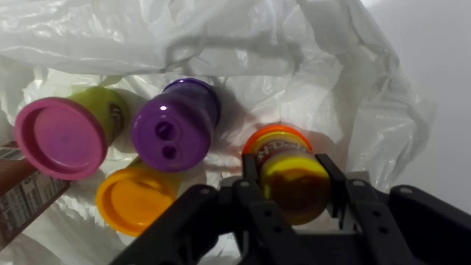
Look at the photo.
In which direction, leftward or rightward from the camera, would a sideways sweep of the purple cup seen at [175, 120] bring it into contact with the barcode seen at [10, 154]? leftward
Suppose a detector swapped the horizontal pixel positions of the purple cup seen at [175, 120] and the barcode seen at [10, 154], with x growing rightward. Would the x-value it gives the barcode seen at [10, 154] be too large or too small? too large
